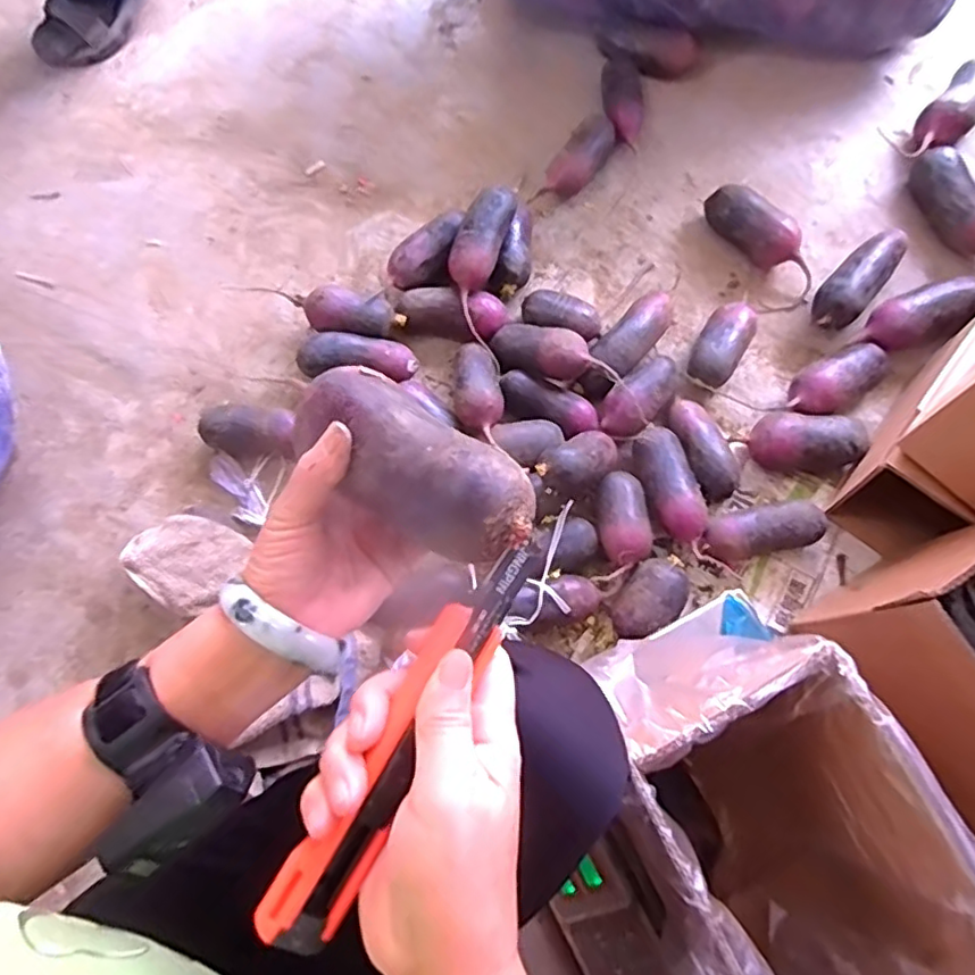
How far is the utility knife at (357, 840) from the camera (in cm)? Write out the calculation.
Edges: (533, 541), (277, 948)
True size parallel to the image plane ≈ 19.5 cm
Size in the image = √((533 − 277)² + (948 − 541)²) = 481 px
Focal length ≈ 660 px
Distance = focal length × true size ÷ size in the image = 660 × 19.5 ÷ 481 = 26.8 cm
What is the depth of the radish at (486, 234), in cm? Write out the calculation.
Edges: (500, 186), (461, 292)
True size parallel to the image plane ≈ 14.1 cm
Size in the image = √((500 − 461)² + (292 − 186)²) = 113 px
Distance = focal length × true size ÷ size in the image = 660 × 14.1 ÷ 113 = 82.4 cm
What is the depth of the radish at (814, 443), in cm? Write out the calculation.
Edges: (746, 438), (868, 448)
True size parallel to the image plane ≈ 14.6 cm
Size in the image = √((868 − 746)² + (448 − 438)²) = 122 px
Distance = focal length × true size ÷ size in the image = 660 × 14.6 ÷ 122 = 79.0 cm
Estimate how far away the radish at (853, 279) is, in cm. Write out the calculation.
Edges: (900, 230), (818, 326)
True size parallel to the image plane ≈ 16.2 cm
Size in the image = √((900 − 818)² + (326 − 230)²) = 126 px
Distance = focal length × true size ÷ size in the image = 660 × 16.2 ÷ 126 = 84.9 cm
